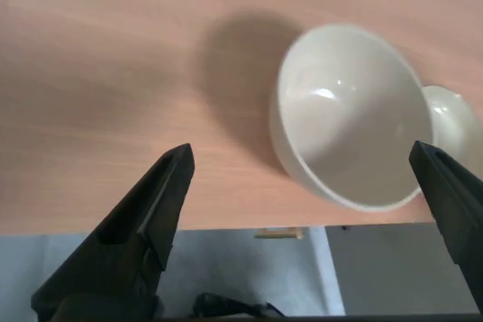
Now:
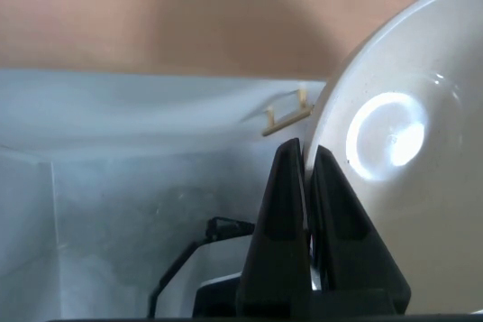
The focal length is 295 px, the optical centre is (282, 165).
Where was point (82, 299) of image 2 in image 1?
out of view
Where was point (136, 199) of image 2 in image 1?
hidden
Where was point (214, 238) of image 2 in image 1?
[200, 316]
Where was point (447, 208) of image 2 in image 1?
out of view
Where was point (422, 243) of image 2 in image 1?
out of view
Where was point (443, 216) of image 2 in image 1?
out of view
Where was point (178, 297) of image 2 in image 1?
out of view
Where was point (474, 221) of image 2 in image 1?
out of view
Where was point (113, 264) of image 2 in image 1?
out of view
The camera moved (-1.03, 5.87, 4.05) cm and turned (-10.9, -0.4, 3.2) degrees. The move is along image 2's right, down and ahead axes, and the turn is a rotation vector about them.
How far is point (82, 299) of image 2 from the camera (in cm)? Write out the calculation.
In image 1: out of view, so can't triangulate
Depth: about 78.2 cm
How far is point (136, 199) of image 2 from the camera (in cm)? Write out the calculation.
In image 1: hidden, so can't triangulate
Depth: about 84.6 cm
